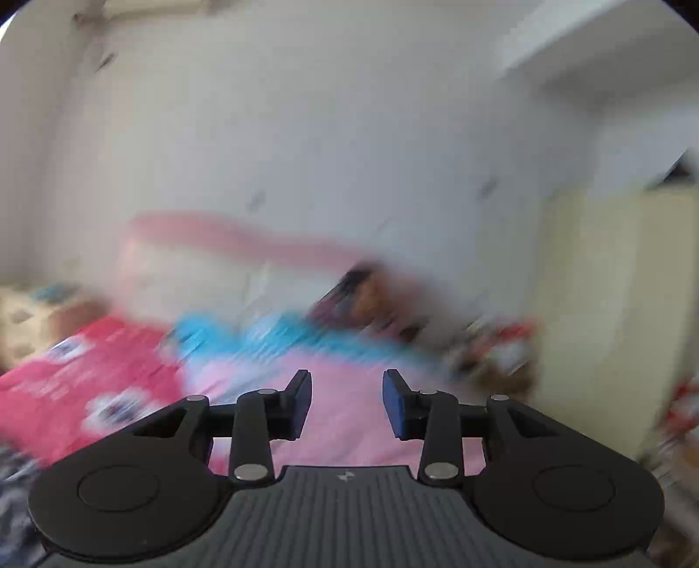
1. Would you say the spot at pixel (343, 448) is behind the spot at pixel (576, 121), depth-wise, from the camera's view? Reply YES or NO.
NO
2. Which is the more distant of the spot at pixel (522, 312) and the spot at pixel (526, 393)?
spot at pixel (522, 312)
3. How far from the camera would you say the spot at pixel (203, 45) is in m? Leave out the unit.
1.21
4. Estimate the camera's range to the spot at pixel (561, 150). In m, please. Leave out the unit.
1.46
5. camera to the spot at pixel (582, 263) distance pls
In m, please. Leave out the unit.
1.15
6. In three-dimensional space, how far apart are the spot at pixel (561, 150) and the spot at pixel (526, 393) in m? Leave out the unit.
1.39
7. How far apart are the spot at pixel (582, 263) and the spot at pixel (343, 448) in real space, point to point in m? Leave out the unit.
1.31
